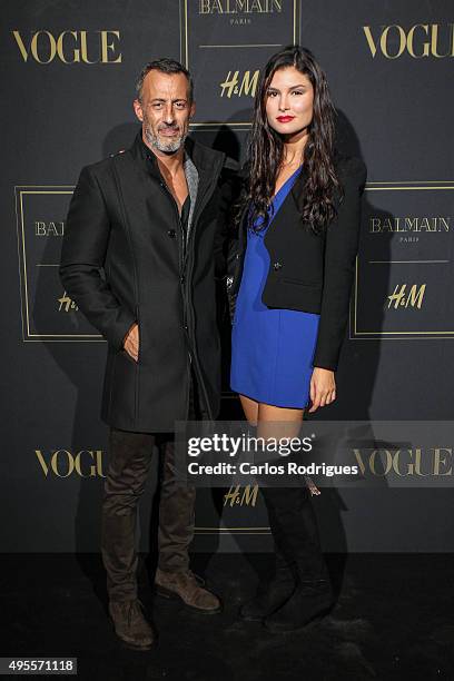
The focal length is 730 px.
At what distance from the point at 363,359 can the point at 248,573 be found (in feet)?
3.28

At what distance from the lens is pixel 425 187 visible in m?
2.89

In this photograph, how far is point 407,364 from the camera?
119 inches

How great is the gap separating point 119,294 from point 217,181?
514 mm

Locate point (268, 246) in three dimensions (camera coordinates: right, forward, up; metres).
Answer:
(0.13, 2.35, 0.30)

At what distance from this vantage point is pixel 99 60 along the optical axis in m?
2.83

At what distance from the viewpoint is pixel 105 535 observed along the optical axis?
2.54 meters

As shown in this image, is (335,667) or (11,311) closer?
(335,667)

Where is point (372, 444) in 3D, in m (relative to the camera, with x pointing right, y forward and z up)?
(0.62, 3.12, -0.44)

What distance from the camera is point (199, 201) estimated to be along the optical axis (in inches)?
94.8

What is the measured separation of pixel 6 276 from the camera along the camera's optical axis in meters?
2.98

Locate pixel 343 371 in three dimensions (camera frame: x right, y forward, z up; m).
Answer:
(0.48, 3.03, -0.13)

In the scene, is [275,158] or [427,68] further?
[427,68]

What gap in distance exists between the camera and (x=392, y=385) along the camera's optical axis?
3049mm

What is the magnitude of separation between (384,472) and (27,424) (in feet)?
5.05

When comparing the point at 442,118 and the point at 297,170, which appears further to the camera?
the point at 442,118

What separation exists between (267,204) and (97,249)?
57 cm

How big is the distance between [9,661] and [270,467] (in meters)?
1.07

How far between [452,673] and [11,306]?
2114 millimetres

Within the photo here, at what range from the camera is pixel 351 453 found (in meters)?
3.14

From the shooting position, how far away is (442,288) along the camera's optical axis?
2967 millimetres
